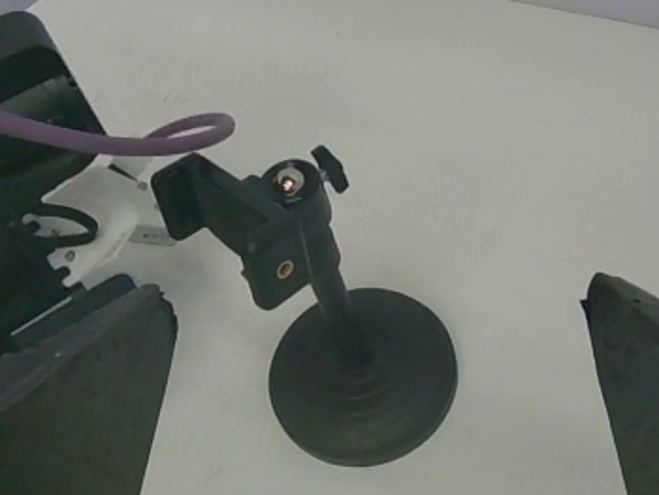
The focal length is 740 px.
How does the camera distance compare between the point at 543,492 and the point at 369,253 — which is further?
the point at 369,253

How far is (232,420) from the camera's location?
449mm

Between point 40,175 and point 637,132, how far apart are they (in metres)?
0.403

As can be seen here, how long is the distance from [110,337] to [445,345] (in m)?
0.334

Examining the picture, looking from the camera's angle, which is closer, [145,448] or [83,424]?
[83,424]

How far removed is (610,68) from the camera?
567 millimetres

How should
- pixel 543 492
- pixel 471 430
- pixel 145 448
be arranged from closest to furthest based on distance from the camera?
pixel 145 448 → pixel 543 492 → pixel 471 430

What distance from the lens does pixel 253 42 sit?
2.251 ft

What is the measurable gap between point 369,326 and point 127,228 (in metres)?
0.151

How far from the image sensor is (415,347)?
0.433 metres

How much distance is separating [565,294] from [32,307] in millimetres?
305

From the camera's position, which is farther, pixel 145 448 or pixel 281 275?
pixel 281 275

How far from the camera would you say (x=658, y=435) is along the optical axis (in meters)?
0.111

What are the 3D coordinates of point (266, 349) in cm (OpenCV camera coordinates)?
(-3.9, 6.4, 47.5)

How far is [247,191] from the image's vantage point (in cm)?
29.5

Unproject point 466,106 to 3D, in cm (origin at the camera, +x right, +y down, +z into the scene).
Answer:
(10.9, -11.3, 57.5)

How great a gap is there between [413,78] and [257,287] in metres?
0.376

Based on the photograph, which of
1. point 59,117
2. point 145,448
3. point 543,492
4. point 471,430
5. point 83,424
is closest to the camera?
point 83,424

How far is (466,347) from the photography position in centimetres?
44.5

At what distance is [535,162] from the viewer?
1.719ft

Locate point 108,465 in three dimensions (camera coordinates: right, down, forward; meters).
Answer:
(-0.035, 0.034, 0.120)

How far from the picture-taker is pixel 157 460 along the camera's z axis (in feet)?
1.457

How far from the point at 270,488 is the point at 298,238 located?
0.194 meters
